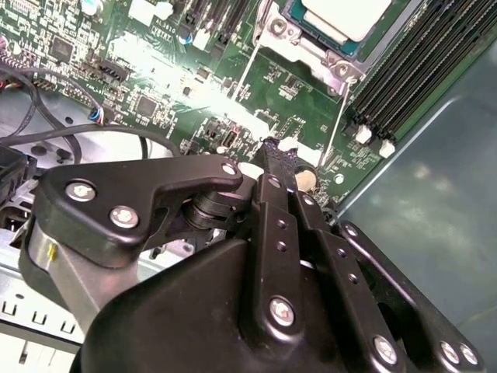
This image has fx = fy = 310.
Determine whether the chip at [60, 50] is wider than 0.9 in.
No.

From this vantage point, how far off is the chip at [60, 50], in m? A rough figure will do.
Around 0.19 m.

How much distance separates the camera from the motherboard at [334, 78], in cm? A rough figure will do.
Roughly 19 cm from the viewpoint.

